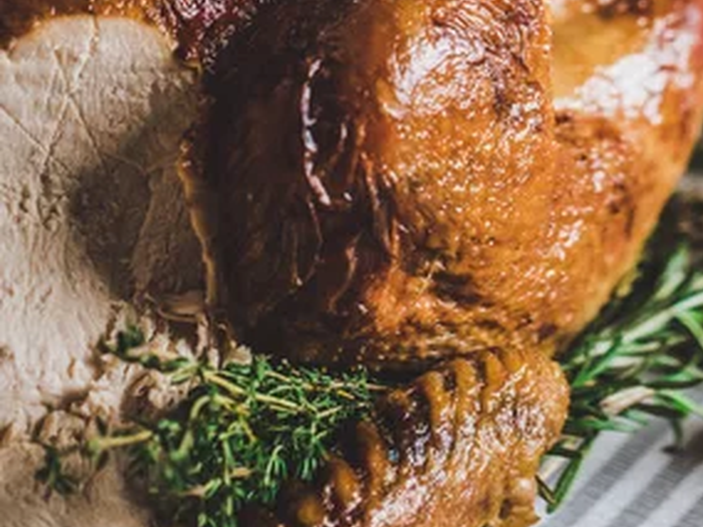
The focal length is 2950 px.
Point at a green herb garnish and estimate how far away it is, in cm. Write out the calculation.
Location: (221, 434)
Opposite edges: (40, 468), (372, 404)
Apparent size = sqrt((372 - 40)^2 + (468 - 404)^2) = 338 px
Actual size: about 9.2 cm
Distance = focal length * actual size / apparent size = 2950 * 9.2 / 338 = 80.3 cm
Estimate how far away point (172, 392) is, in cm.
80.5
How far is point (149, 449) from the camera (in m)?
0.785
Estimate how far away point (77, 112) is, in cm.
81.1
